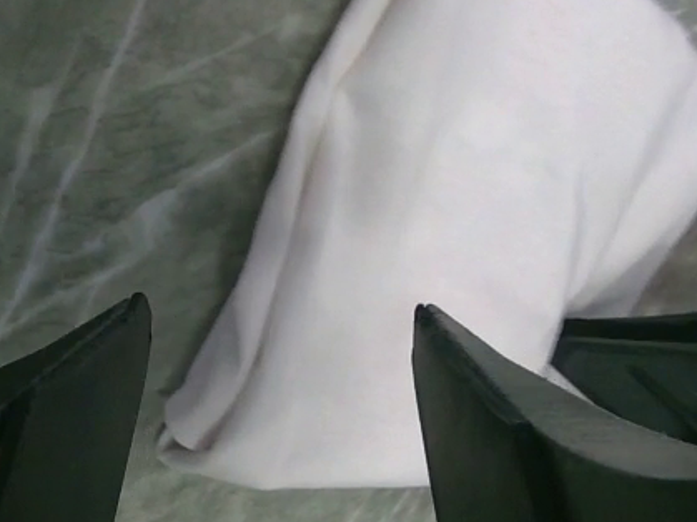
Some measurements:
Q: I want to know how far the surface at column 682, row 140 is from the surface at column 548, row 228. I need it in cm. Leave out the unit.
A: 9.5
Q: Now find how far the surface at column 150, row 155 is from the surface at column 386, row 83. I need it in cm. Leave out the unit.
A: 7.4
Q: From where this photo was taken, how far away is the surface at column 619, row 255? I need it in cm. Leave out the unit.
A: 32.8
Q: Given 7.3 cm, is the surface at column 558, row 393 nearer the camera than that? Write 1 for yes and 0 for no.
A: 0
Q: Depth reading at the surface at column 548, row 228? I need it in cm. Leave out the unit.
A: 26.7
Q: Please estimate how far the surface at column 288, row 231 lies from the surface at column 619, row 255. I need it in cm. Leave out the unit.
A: 19.6
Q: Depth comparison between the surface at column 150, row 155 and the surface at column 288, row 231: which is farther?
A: surface at column 288, row 231
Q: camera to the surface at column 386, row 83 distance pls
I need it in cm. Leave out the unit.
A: 19.7
